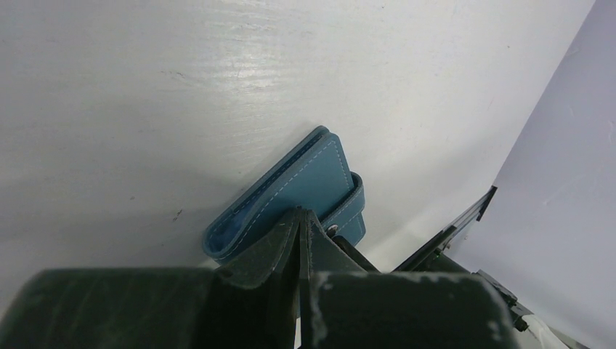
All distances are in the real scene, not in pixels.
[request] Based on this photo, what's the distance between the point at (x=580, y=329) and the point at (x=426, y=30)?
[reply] Approximately 78.9 cm
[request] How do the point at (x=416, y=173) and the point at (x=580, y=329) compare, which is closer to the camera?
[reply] The point at (x=416, y=173)
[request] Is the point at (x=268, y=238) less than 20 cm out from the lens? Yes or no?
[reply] Yes
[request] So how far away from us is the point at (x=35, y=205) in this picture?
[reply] Approximately 8.1 cm
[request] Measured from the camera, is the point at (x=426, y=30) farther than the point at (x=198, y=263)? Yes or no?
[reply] Yes
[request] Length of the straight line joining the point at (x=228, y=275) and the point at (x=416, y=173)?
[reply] Approximately 23.7 cm
